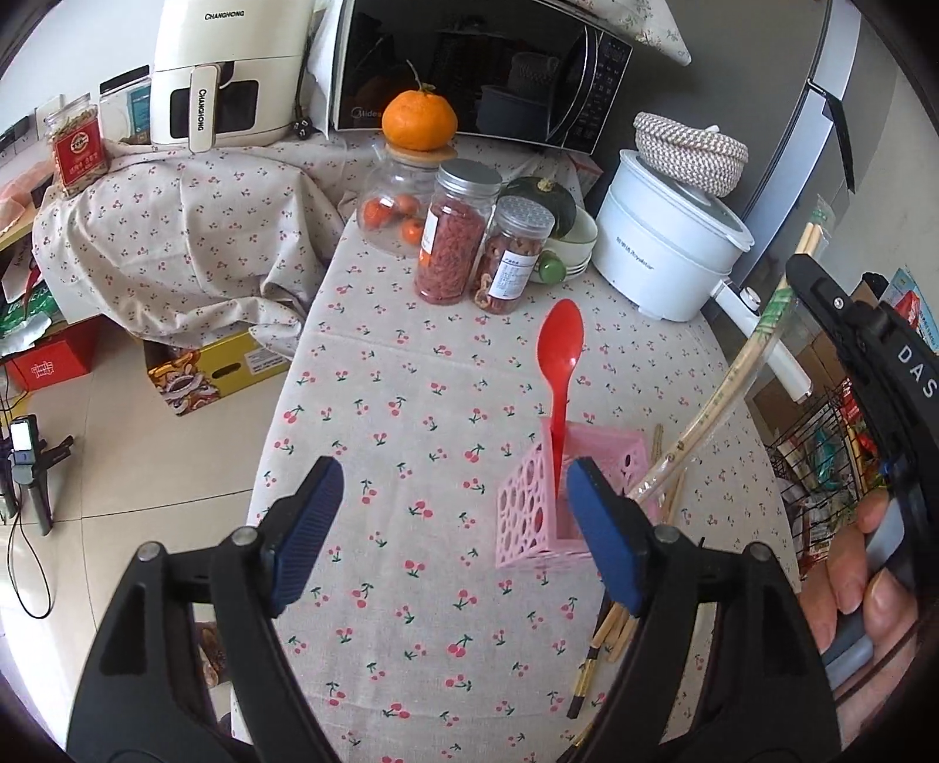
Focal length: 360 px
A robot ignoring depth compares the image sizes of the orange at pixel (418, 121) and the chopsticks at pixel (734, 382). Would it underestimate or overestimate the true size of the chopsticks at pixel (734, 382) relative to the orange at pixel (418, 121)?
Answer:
overestimate
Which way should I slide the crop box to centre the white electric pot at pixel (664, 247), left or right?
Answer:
right
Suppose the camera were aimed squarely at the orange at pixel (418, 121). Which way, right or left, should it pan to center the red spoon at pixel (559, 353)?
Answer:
right
